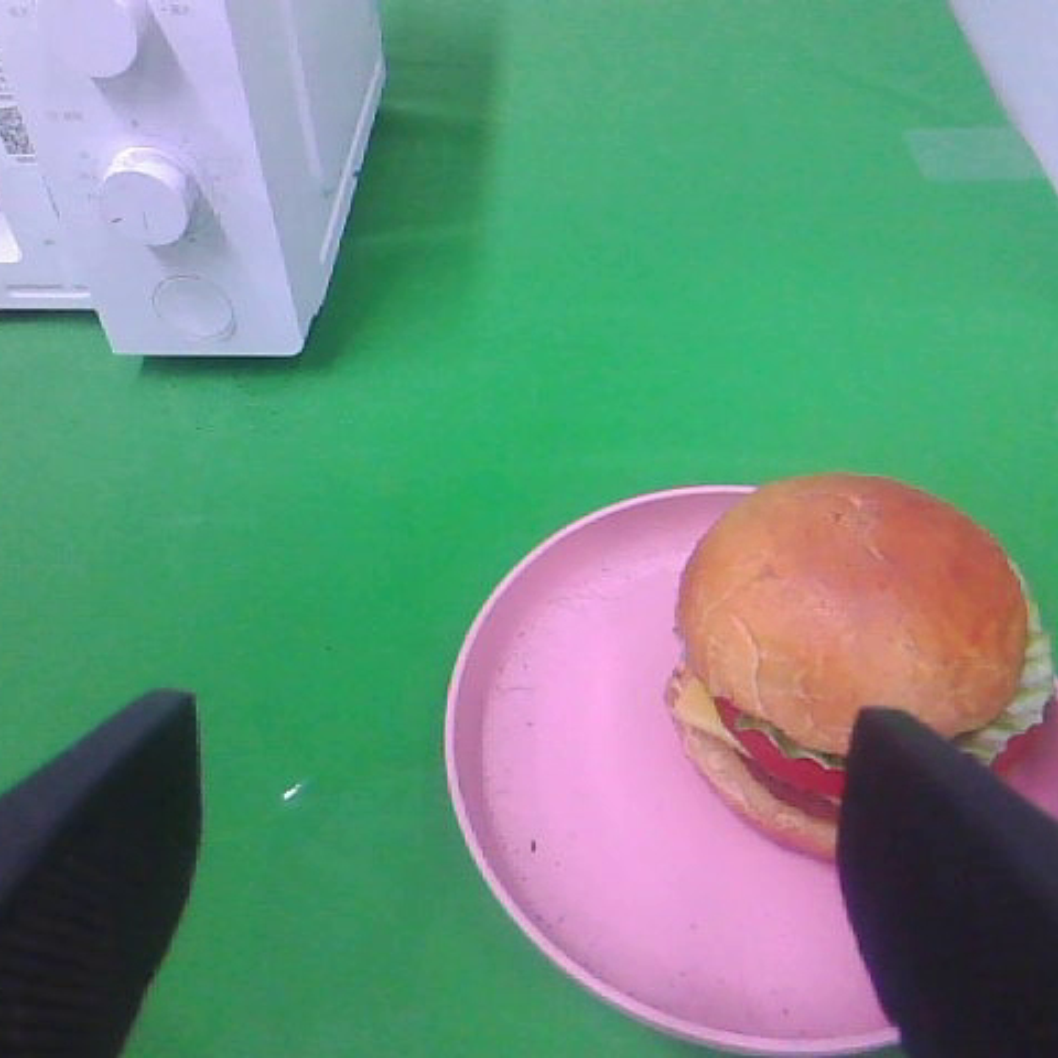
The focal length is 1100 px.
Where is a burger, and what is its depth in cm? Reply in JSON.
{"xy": [851, 629], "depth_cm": 31.2}
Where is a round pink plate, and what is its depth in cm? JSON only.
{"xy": [576, 818], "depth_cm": 36.8}
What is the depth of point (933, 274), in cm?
56.0
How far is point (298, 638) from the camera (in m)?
0.427
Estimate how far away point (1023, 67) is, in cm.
67.7
